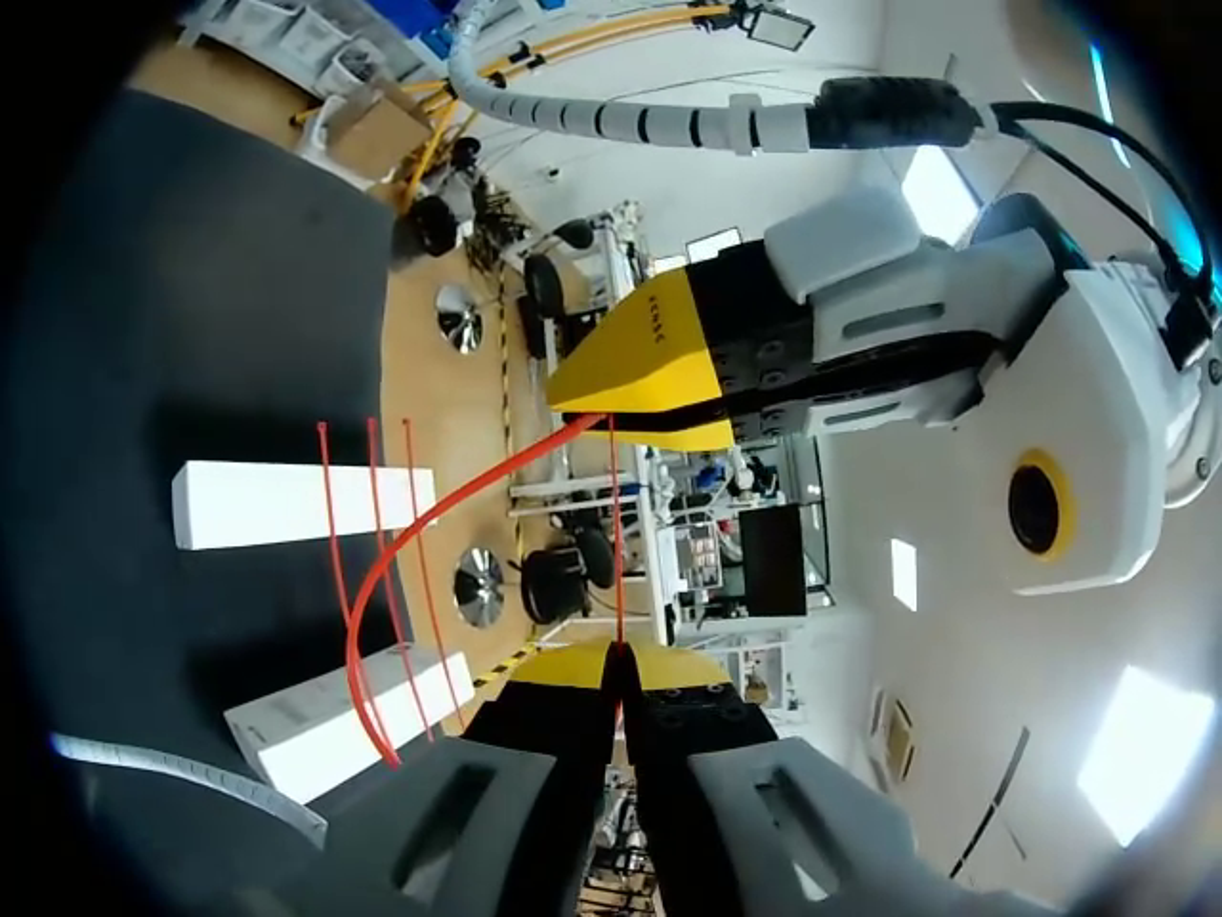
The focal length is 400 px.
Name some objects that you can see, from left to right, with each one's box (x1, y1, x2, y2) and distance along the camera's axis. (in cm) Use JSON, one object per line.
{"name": "white desk", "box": [510, 227, 678, 644], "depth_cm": 190.8}
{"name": "black office chair", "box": [519, 525, 615, 625], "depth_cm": 167.3}
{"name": "black monitor", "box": [739, 504, 806, 617], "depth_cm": 202.9}

